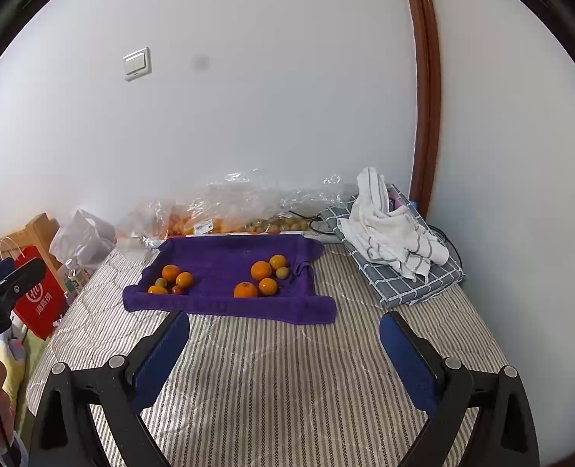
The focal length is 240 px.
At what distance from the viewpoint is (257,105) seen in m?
0.547

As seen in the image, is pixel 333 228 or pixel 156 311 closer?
pixel 156 311

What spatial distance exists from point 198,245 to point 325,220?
31.2cm

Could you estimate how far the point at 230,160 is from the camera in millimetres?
623

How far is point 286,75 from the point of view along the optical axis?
1.670ft

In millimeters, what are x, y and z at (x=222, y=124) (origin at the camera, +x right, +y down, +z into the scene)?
(-170, -292, 568)

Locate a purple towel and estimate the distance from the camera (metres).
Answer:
(222, 260), 0.516 metres

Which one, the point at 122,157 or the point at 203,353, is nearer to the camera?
the point at 203,353

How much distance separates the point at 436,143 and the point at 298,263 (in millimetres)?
526

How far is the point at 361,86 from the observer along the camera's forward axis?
525mm

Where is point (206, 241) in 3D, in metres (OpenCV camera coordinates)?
(-0.195, 0.017, 0.548)

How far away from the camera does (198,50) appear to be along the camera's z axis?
449 mm

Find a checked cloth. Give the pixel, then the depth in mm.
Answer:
(395, 287), 387 mm

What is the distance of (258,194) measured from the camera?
24.34 inches

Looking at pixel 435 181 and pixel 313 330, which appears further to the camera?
pixel 435 181

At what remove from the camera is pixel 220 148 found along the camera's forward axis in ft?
1.978

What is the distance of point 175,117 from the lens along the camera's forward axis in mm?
543

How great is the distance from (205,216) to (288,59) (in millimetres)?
475

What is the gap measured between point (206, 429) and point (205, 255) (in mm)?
390
